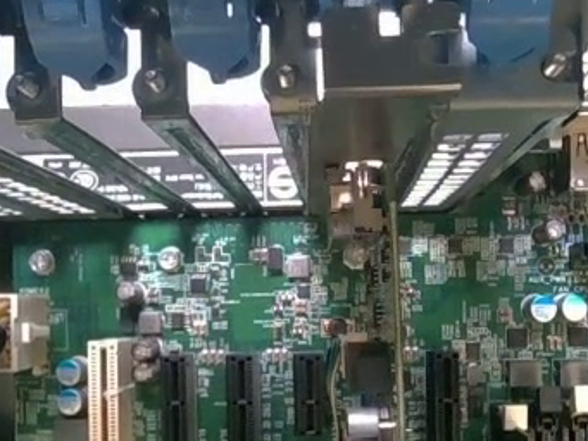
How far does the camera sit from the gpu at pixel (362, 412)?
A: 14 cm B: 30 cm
A
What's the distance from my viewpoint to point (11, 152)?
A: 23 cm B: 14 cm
B
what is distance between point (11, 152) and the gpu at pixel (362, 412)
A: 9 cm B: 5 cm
A
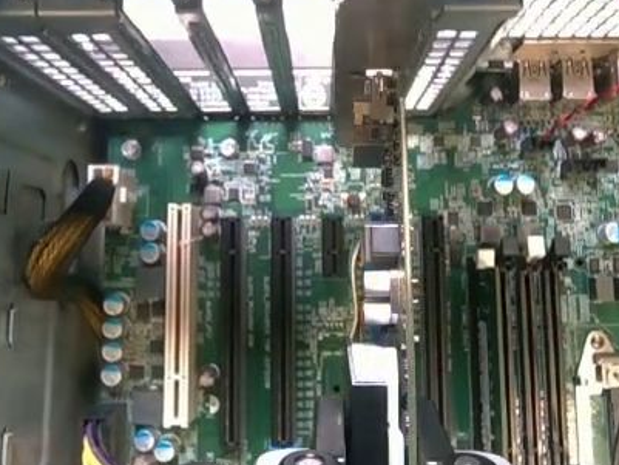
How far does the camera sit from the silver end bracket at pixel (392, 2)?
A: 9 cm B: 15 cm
B
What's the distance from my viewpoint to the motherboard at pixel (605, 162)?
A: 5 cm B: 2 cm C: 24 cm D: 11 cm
C
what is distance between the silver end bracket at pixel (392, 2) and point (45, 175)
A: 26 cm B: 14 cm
B
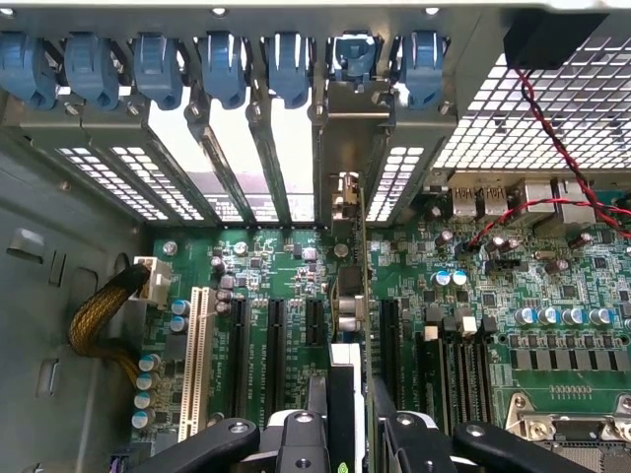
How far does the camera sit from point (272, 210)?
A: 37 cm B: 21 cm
B
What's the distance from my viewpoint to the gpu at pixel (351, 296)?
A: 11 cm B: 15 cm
B
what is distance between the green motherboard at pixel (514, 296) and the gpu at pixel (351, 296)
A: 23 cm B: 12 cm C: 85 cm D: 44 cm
B
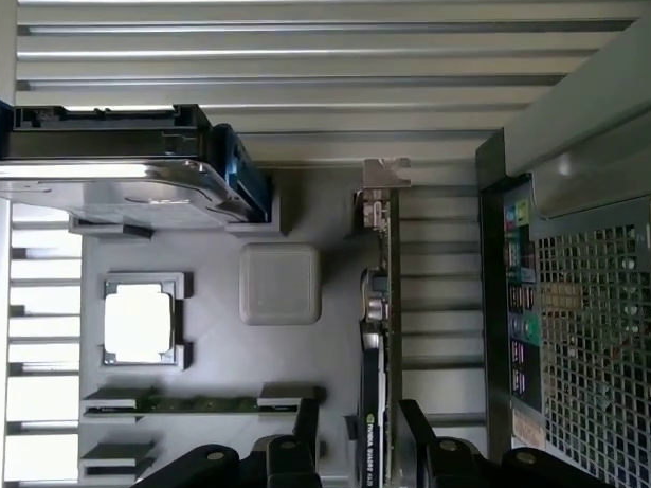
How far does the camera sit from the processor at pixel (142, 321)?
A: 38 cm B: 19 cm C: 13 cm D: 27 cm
D
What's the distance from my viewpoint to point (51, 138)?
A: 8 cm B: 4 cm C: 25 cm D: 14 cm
D
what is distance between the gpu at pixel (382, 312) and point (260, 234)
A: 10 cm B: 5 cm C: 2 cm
A
